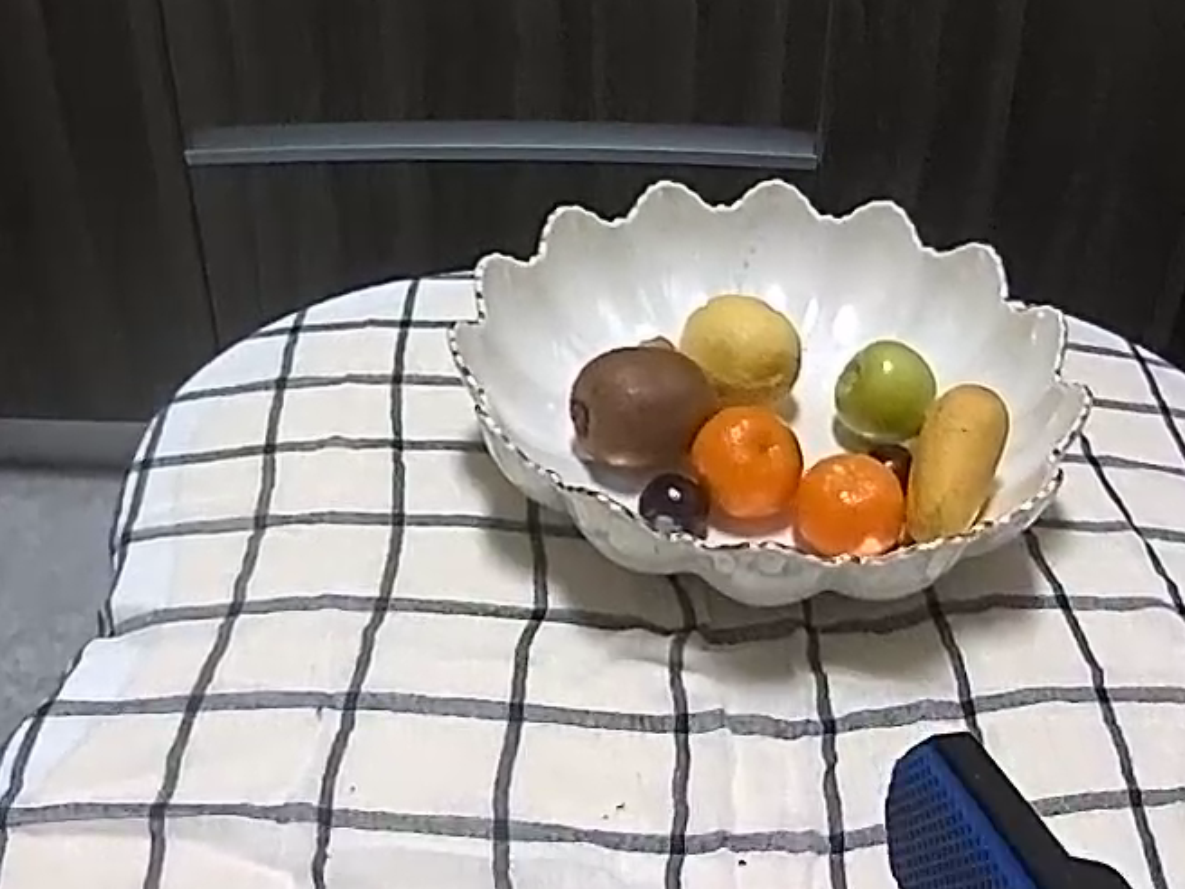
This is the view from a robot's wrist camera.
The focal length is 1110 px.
- Keeping the kiwi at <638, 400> where it is, which way must the scalloped bowl at <858, 279> be moved to reach it, right or left?
- Left.
- Fingers open to 31 mm. Is the kiwi too wide for them?
- Yes.
